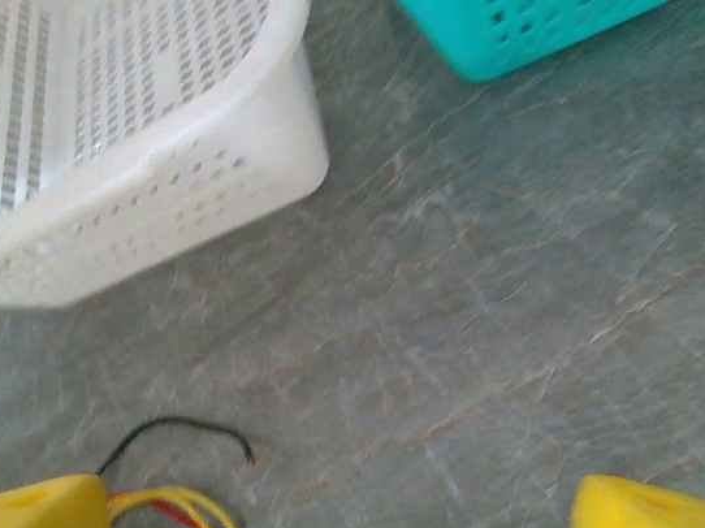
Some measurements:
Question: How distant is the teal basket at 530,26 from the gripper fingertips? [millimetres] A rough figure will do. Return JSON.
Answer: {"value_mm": 197}

